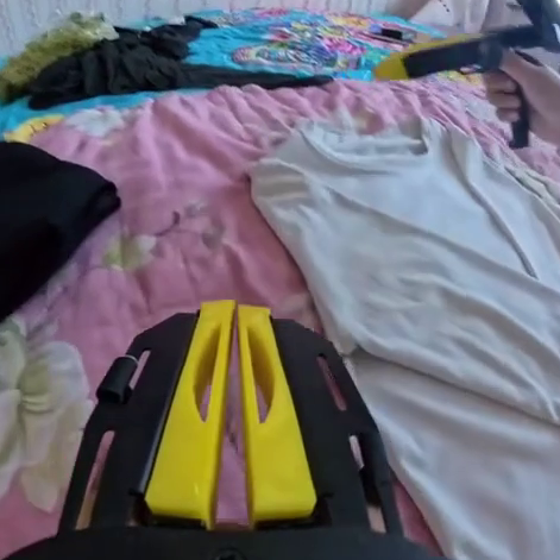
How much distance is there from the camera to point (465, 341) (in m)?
0.320

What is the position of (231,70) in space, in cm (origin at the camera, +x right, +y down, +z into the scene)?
(-11.3, -54.4, 77.7)

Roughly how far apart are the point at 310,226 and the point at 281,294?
107mm

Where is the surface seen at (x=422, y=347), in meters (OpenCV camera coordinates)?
(0.139, 0.063, 0.308)

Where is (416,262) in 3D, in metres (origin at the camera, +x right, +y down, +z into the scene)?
(0.164, -0.022, 0.388)

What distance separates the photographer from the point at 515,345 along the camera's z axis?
0.324 metres

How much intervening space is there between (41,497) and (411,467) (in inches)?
11.92

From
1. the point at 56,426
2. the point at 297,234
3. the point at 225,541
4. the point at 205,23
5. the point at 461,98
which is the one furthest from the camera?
the point at 205,23

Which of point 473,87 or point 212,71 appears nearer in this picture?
point 212,71

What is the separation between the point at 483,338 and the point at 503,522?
18.5cm

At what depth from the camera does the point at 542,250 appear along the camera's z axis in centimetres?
45.0

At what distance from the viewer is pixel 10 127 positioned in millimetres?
619

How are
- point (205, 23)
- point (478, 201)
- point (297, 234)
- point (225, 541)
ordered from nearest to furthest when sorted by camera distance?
point (225, 541), point (297, 234), point (478, 201), point (205, 23)

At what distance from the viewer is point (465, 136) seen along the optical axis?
0.593 meters

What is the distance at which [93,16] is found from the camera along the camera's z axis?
0.950 m

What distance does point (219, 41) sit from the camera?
1.069m

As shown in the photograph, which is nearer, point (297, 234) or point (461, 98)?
point (297, 234)

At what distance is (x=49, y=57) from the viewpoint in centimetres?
83.3

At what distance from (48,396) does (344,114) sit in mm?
671

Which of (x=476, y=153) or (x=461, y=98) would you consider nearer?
(x=476, y=153)

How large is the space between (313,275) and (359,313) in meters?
0.064

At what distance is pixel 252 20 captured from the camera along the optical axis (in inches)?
53.63

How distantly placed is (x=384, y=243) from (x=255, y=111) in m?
0.394
